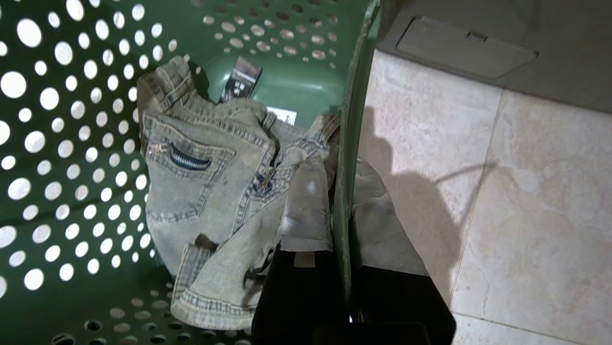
> Could you estimate how much farther point (487, 240) is from the camera than point (583, 46)?
16.4 cm
> Could you estimate how much farther point (446, 33) is from the camera than point (42, 75)?
20.3 cm
> Could you estimate how much farther point (227, 88) is from the camera than point (33, 233)?
17.5 cm
> Depth estimate for point (436, 233), please.
54.7 cm
> What's the length of the vector from point (487, 240) to point (227, 88)?
48.1 cm
> From point (33, 233), how far is point (446, 33)?
49.8 cm
